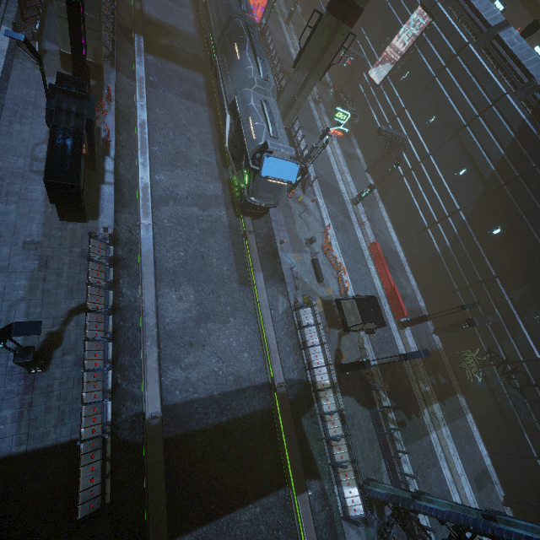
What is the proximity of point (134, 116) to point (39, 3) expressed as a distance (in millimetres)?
7483

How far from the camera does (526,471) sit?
733 inches

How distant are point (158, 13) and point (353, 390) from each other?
1448 inches

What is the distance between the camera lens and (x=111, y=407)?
440 inches

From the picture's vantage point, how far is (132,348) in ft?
43.0

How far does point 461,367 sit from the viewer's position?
872 inches

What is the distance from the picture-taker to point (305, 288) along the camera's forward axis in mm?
18672

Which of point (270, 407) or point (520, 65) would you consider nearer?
point (270, 407)

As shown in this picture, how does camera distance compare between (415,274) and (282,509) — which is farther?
(415,274)

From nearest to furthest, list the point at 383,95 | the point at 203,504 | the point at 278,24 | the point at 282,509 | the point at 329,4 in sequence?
the point at 203,504, the point at 282,509, the point at 329,4, the point at 383,95, the point at 278,24

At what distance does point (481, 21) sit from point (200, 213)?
2722 centimetres

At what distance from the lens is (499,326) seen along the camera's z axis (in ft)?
65.3

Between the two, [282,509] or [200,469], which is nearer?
[200,469]

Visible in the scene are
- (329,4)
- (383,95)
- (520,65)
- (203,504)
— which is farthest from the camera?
(383,95)

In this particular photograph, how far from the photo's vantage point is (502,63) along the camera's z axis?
798 inches

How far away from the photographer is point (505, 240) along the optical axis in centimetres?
1978

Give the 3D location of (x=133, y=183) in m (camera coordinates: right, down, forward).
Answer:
(-8.52, -5.41, 16.88)

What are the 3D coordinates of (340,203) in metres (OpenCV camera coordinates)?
(6.51, -6.12, 24.95)

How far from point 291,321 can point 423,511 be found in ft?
34.0

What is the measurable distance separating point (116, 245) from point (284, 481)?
1511 centimetres

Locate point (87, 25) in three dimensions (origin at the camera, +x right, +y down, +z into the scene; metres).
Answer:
(-10.13, -13.54, 14.97)

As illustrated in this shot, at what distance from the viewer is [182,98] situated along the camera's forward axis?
22.4m

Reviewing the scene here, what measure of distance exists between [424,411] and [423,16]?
3422 centimetres
